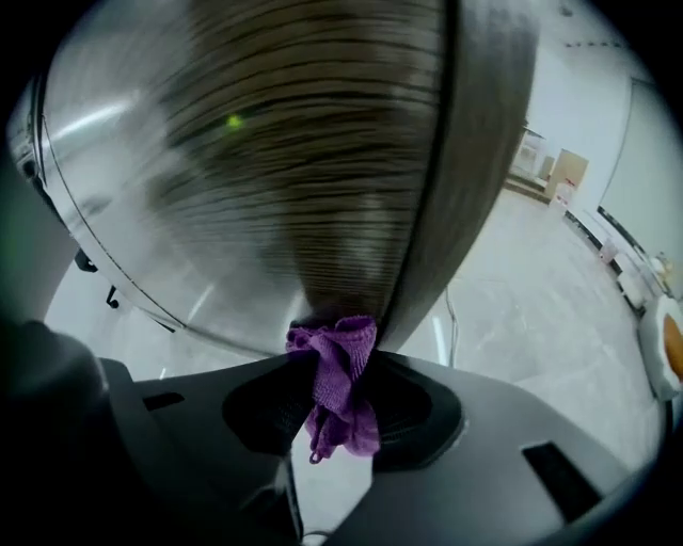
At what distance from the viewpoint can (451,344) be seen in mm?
404

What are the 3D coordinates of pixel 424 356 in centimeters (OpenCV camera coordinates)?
(23.5, 24.2, 40.5)

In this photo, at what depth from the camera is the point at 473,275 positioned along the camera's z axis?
547 millimetres

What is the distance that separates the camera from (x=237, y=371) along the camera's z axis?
0.057 m

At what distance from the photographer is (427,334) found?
44.3cm

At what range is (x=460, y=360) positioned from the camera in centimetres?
36.9

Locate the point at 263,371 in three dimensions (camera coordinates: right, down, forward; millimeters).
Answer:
(-36, 45, 62)

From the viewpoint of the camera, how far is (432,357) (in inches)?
15.65

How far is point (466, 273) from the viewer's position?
0.558 m

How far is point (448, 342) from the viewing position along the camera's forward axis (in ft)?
1.344

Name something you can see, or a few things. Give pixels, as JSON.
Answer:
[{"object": "cabinet", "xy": [287, 159]}, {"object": "purple cloth", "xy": [343, 389]}]
